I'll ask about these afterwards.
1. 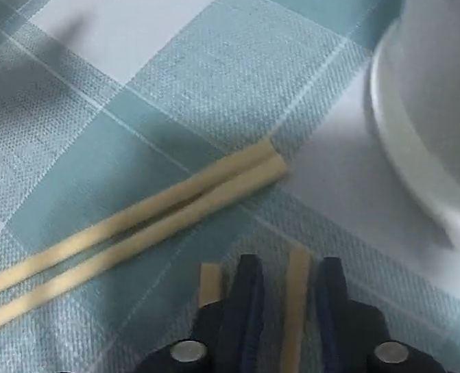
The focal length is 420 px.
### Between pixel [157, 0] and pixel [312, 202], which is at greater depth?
In terms of distance to the camera, between pixel [157, 0] and pixel [312, 202] the larger belongs to pixel [157, 0].

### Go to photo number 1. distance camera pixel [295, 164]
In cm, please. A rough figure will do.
The depth of pixel [295, 164] is 13cm.

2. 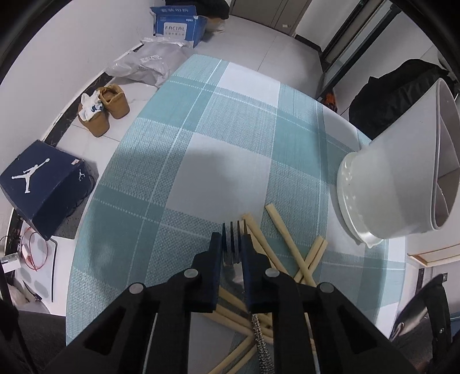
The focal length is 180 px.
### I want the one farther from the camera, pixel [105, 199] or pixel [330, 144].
Between pixel [105, 199] and pixel [330, 144], the one lying at greater depth is pixel [330, 144].

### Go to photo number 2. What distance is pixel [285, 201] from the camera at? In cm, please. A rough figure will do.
Pixel [285, 201] has a depth from the camera of 15cm.

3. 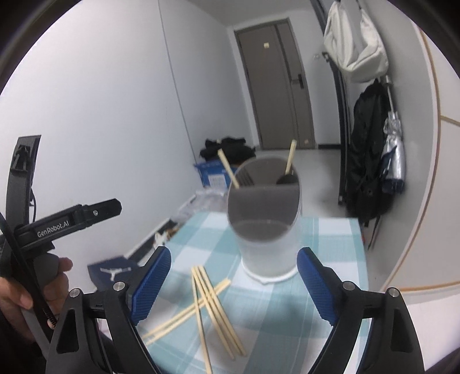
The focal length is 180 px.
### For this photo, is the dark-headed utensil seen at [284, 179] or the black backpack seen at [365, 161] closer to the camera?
Checking the dark-headed utensil seen at [284, 179] against the black backpack seen at [365, 161], the one with less depth is the dark-headed utensil.

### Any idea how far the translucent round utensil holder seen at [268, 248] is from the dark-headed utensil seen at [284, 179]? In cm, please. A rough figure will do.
The distance from the translucent round utensil holder seen at [268, 248] to the dark-headed utensil seen at [284, 179] is 10cm.

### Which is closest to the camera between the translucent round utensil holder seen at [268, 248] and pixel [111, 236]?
In the comparison between the translucent round utensil holder seen at [268, 248] and pixel [111, 236], the closer to the camera is the translucent round utensil holder seen at [268, 248].

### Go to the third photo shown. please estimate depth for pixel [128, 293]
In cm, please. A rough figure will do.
The camera is separated from pixel [128, 293] by 7cm.

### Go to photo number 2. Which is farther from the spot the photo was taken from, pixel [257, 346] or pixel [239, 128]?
Comparing pixel [257, 346] with pixel [239, 128], the object at greater depth is pixel [239, 128].

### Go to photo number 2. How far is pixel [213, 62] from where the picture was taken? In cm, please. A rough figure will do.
From where the picture was taken, pixel [213, 62] is about 19cm away.

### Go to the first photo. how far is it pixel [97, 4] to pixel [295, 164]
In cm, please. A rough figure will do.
As the crow flies, pixel [97, 4] to pixel [295, 164] is 11cm.

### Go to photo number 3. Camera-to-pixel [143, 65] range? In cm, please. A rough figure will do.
In camera coordinates, pixel [143, 65] has a depth of 87cm.

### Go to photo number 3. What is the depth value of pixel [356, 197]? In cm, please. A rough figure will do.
Pixel [356, 197] is at a depth of 48cm.

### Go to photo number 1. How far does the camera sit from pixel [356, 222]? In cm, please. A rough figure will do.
The camera's distance to pixel [356, 222] comes out to 12cm.

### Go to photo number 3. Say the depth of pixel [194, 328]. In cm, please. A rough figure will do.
The range from the camera to pixel [194, 328] is 22cm.

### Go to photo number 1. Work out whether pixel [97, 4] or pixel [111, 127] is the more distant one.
Between pixel [97, 4] and pixel [111, 127], the object deeper in the scene is pixel [97, 4].

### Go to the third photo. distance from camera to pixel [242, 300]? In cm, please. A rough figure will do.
Pixel [242, 300] lies at roughly 25cm from the camera.

